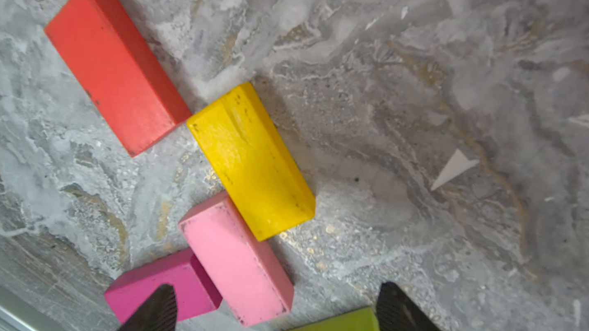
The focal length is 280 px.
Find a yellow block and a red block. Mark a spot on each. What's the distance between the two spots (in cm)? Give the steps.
Yellow block: pixel (251, 159), depth ≈ 11.3 cm
Red block: pixel (115, 70), depth ≈ 11.3 cm
Offset across the image ≈ 6.5 cm
Depth offset = 11.3 − 11.3 = 0.0 cm
Distance = √(offset across the image² + depth offset²) = √(6.5² + 0.0²) = 6.5 cm
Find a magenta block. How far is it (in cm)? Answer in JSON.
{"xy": [189, 292], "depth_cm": 13.7}
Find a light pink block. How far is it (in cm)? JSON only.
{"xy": [237, 258], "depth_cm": 12.6}
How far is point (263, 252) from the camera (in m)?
0.129
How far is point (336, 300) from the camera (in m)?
0.141
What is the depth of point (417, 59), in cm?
10.6
